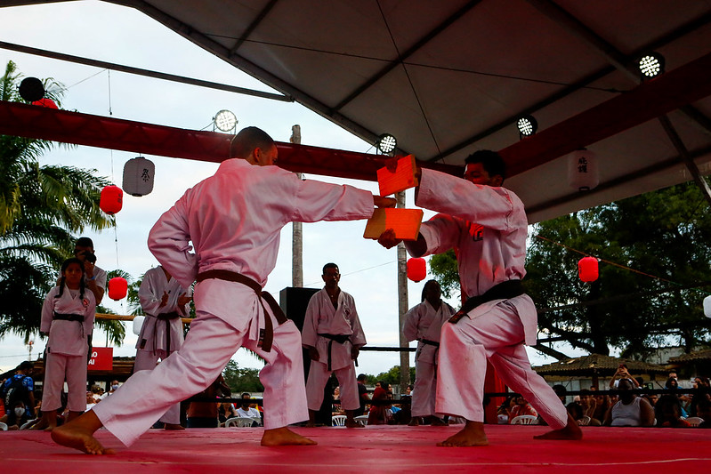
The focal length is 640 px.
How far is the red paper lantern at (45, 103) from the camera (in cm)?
769.9
